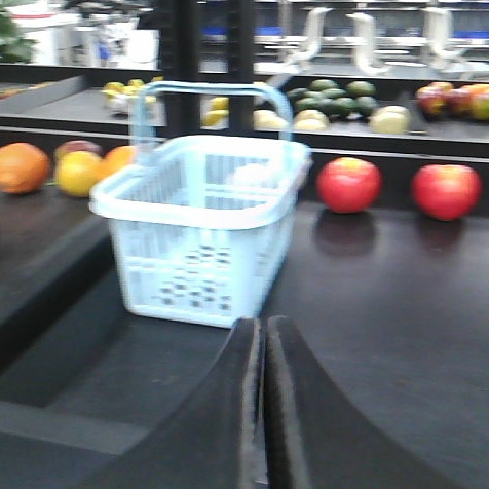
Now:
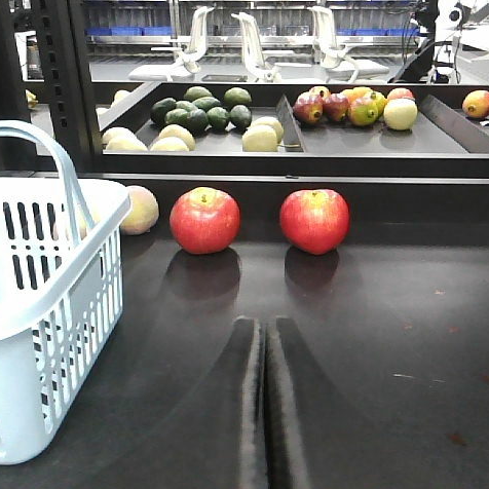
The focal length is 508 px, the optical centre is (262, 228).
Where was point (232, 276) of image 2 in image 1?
[370, 232]
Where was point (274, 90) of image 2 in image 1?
[394, 85]
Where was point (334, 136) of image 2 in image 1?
[456, 126]
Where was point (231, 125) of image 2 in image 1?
[356, 115]
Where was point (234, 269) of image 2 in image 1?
[371, 227]
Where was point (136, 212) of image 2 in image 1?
hidden
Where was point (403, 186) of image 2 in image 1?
out of view
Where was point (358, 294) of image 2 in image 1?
[483, 252]
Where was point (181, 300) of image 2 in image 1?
[331, 244]
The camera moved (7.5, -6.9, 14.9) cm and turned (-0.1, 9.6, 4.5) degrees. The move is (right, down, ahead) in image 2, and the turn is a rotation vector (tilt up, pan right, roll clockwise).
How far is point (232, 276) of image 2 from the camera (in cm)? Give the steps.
In image 1: (370, 232)
Lens distortion: small
Corrected for the turn = (370, 232) rotated by (0.1, -9.6, -4.5) degrees = (283, 226)
Disparity in x = 283 - 232 = 51 px
Pixels from centre = 283 - 262 = 21 px
Depth = (focal length * move right - pixels from centre * move ahead) / disparity = (508 * 7.5 - 21 * 14.9) / 51 = (3810 - 312.9) / 51 = 3497.1 / 51 = 68.6 cm
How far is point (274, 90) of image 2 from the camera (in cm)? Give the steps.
In image 1: (394, 85)
Lens distortion: small
Corrected for the turn = (394, 85) rotated by (0.1, -9.6, -4.5) degrees = (295, 82)
Disparity in x = 295 - 274 = 21 px
Pixels from centre = 295 - 262 = 33 px
Depth = (focal length * move right - pixels from centre * move ahead) / disparity = (508 * 7.5 - 33 * 14.9) / 21 = (3810 - 491.7) / 21 = 3318.3 / 21 = 158.0 cm
